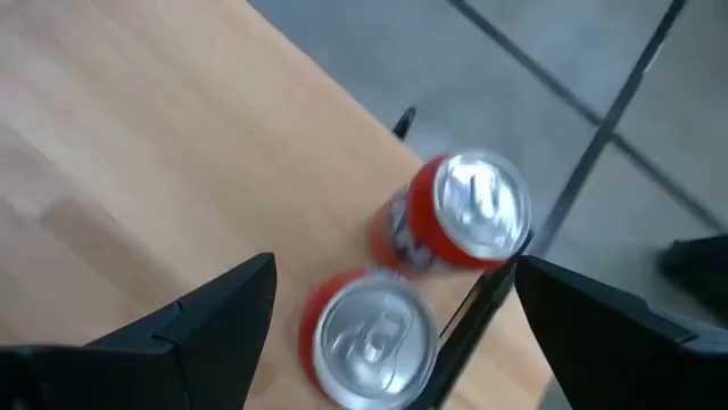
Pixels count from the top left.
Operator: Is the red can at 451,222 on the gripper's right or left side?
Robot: right
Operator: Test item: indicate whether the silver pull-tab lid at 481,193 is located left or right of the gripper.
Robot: right
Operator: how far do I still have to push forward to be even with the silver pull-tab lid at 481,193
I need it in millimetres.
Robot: approx. 77 mm
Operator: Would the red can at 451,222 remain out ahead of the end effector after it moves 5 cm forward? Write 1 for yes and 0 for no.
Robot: 1
